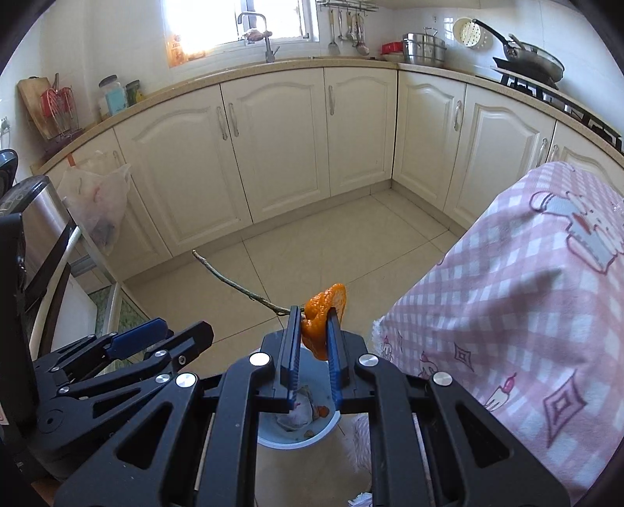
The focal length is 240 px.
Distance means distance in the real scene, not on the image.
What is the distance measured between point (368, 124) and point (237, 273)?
949 mm

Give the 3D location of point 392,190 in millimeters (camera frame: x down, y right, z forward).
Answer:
(-394, 504, 1407)

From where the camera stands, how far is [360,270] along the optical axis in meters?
0.992

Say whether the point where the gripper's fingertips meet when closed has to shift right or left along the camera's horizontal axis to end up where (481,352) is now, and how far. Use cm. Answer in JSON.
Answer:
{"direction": "right", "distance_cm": 13.4}

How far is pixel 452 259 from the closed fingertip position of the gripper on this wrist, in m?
0.160

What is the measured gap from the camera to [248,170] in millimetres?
950

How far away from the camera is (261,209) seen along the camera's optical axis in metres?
1.106

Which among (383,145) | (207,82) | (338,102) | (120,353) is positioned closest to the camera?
(120,353)

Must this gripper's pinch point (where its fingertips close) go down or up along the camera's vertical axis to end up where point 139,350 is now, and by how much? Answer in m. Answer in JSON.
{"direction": "down", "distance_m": 0.036}

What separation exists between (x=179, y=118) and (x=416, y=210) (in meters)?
1.239

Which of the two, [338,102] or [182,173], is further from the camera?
[338,102]

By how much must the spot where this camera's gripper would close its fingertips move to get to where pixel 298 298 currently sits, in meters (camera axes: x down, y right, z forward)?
(0.136, -0.049, 0.788)

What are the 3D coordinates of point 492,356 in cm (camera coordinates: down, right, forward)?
(7.8, 13.6, 13.1)

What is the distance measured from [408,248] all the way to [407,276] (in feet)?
0.558

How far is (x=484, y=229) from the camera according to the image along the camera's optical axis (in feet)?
0.538

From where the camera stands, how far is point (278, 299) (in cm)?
92.0

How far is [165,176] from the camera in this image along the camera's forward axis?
2.576 feet

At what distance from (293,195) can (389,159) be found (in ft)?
1.979

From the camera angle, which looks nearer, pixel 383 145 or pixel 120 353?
pixel 120 353

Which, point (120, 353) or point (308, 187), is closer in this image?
point (120, 353)

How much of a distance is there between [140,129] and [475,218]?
4.682ft

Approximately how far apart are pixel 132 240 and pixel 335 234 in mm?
964

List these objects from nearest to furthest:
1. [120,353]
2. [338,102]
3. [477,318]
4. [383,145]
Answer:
[120,353] < [477,318] < [338,102] < [383,145]

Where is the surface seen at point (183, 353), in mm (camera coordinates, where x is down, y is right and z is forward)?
(55, -70, 110)

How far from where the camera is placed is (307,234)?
117.3cm

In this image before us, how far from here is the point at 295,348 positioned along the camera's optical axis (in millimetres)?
85

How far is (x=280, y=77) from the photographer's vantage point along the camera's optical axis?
0.737m
